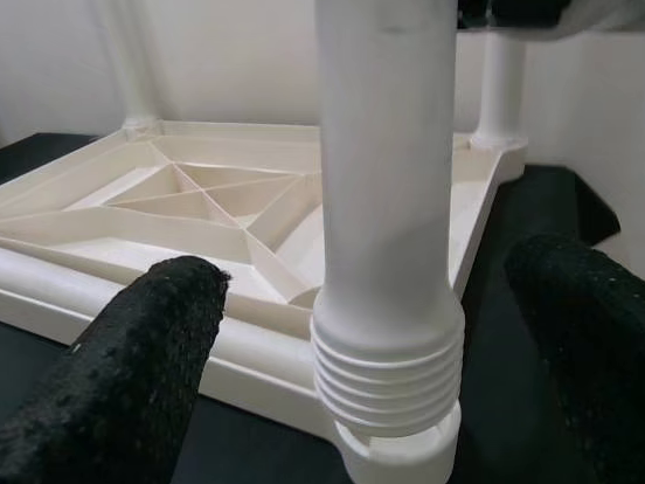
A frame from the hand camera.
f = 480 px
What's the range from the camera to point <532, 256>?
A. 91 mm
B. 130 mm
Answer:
A. 91 mm
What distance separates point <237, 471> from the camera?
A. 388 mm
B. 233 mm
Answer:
B. 233 mm
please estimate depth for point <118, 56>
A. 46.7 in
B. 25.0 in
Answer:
B. 25.0 in
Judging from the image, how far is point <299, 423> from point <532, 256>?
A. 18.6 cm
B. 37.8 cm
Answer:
A. 18.6 cm
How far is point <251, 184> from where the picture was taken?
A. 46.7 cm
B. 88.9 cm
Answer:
A. 46.7 cm
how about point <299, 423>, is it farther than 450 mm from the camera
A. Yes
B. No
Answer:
B. No
